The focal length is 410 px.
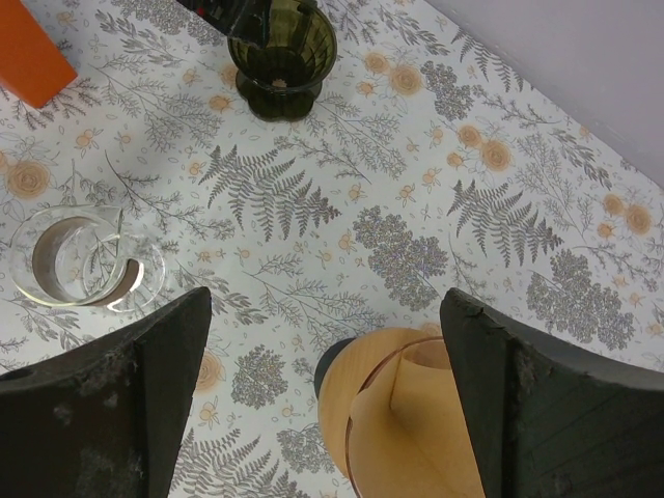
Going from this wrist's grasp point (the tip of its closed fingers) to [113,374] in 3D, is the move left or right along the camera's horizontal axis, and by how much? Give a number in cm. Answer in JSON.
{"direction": "left", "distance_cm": 4.2}

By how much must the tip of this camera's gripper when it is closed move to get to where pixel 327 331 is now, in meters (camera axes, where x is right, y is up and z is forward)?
(-0.001, -0.070, 0.290)

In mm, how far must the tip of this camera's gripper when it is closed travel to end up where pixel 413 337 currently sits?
170

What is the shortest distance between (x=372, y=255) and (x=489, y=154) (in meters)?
0.20

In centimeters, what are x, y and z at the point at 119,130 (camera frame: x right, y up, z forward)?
(-22.6, 12.9, 43.3)

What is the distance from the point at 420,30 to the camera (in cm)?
51.7

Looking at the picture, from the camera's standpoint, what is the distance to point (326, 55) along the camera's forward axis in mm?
410

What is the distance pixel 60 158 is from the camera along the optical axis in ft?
1.37

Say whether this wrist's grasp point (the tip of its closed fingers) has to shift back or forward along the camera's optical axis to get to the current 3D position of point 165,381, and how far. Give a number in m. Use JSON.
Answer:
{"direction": "back", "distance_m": 0.041}

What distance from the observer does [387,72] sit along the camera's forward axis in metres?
0.50

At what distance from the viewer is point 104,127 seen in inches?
16.95

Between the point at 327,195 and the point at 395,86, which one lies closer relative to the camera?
the point at 327,195

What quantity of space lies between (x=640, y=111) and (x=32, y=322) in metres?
0.71

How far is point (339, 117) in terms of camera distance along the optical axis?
47.9 centimetres

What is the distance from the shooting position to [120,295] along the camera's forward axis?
1.109ft

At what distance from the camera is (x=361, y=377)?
29.1 centimetres

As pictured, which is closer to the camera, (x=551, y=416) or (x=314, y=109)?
(x=551, y=416)

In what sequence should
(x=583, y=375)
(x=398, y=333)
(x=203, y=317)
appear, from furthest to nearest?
1. (x=398, y=333)
2. (x=203, y=317)
3. (x=583, y=375)

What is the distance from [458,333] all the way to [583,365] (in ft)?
0.18

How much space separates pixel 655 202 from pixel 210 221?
57.9 cm

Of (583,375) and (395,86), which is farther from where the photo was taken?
(395,86)

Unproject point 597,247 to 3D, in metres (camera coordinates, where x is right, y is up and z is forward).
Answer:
(0.342, 0.004, 0.516)

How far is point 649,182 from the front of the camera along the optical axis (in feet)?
1.79

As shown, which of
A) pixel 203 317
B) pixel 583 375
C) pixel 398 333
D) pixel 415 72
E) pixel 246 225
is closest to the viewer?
pixel 583 375

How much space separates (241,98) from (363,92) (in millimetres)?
146

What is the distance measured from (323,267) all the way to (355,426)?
0.24 meters

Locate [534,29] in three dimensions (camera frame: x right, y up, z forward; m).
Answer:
(0.245, 0.265, 0.483)
